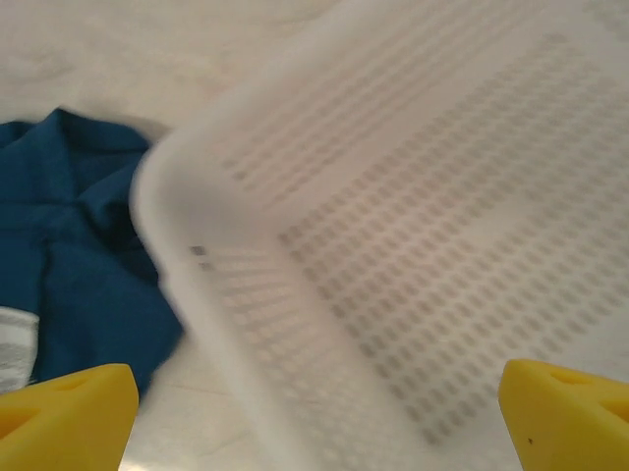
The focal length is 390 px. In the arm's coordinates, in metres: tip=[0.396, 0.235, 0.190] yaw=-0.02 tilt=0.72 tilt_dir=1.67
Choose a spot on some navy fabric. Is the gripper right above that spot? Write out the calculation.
Navy fabric: pixel (77, 269)
Spot straight below the gripper: (343, 352)
Offset right in the picture ≈ -0.165 m
Offset up in the picture ≈ 0.053 m
Picture right, in the arm's axes = (cos(yaw), sin(yaw)) = (cos(-0.02), sin(-0.02)) = (1.000, -0.020)
Picture up, in the arm's axes = (-sin(yaw), cos(yaw)) = (0.020, 1.000)
Move = offset right · picture right + offset up · picture up = -0.165 · (1.000, -0.020) + 0.053 · (0.020, 1.000) = (-0.164, 0.056) m
New position = tip + move = (0.396, 0.235) + (-0.164, 0.056) = (0.232, 0.291) m
Distance to move = √((-0.164)² + 0.056²) = 0.173 m
Lined up (within 0.02 m)? 0.173 ≥ 0.02, so no
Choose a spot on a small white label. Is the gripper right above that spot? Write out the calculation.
Small white label: pixel (18, 324)
Spot straight below the gripper: (343, 352)
Offset right in the picture ≈ -0.193 m
Offset up in the picture ≈ 0.018 m
Picture right, in the arm's axes = (cos(yaw), sin(yaw)) = (cos(-0.02), sin(-0.02)) = (1.000, -0.020)
Picture up, in the arm's axes = (-sin(yaw), cos(yaw)) = (0.020, 1.000)
Move = offset right · picture right + offset up · picture up = -0.193 · (1.000, -0.020) + 0.018 · (0.020, 1.000) = (-0.193, 0.022) m
New position = tip + move = (0.396, 0.235) + (-0.193, 0.022) = (0.203, 0.257) m
Distance to move = √((-0.193)² + 0.022²) = 0.194 m
Lined up (within 0.02 m)? 0.194 ≥ 0.02, so no
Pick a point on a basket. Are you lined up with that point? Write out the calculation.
Basket: pixel (389, 220)
Spot straight below the gripper: (343, 352)
Offset right in the picture ≈ 0.036 m
Offset up in the picture ≈ 0.090 m
Picture right, in the arm's axes = (cos(yaw), sin(yaw)) = (cos(-0.02), sin(-0.02)) = (1.000, -0.020)
Picture up, in the arm's axes = (-sin(yaw), cos(yaw)) = (0.020, 1.000)
Move = offset right · picture right + offset up · picture up = 0.036 · (1.000, -0.020) + 0.090 · (0.020, 1.000) = (0.038, 0.089) m
New position = tip + move = (0.396, 0.235) + (0.038, 0.089) = (0.434, 0.324) m
Distance to move = √(0.038² + 0.089²) = 0.097 m
Lined up (within 0.02 m)? 0.097 ≥ 0.02, so no
